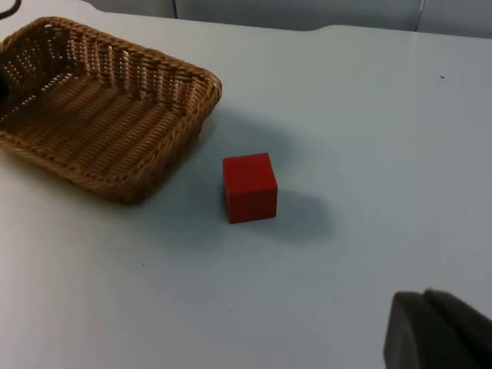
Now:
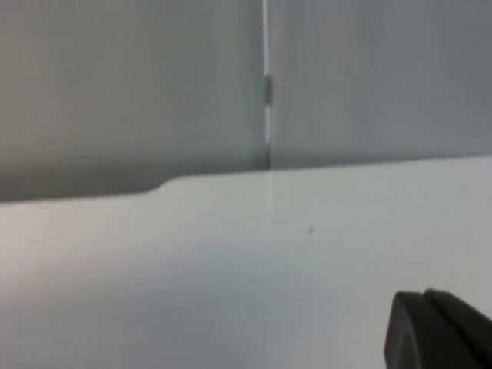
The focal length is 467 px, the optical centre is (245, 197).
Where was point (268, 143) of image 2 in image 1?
[421, 11]
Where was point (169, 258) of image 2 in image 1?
[322, 75]
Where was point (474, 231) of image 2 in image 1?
out of view
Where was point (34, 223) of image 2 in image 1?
[220, 35]
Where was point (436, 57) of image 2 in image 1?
out of view
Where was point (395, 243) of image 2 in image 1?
out of view
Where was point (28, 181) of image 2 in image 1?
[213, 12]
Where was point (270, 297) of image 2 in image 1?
[401, 111]
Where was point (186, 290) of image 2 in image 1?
[333, 96]
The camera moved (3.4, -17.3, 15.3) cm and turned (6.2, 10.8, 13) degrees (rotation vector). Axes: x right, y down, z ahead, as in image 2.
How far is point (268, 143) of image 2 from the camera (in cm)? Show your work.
In image 1: (421, 11)
Lens distortion: small
Without the rotation = (421, 11) rotated by (-6.2, -10.8, -13) degrees = (286, 51)
Shift in y = 51 - 143 = -92 px
Pixels from centre = 51 - 197 = -146 px
Depth = (focal length · move down - pixels from centre · move ahead) / shift = (467 · (-17.3) - (-146) · 15.3) / (-92) = (-8079.1 - (-2233.8)) / (-92) = -5845.3 / (-92) = 63.5 cm
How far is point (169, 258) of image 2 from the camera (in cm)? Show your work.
In image 1: (322, 75)
Lens distortion: small
Without the rotation = (322, 75) rotated by (-6.2, -10.8, -13) degrees = (210, 124)
Shift in y = 124 - 258 = -134 px
Pixels from centre = 124 - 197 = -73 px
Depth = (focal length · move down - pixels from centre · move ahead) / shift = (467 · (-17.3) - (-73) · 15.3) / (-134) = (-8079.1 - (-1116.9)) / (-134) = -6962.2 / (-134) = 52.0 cm
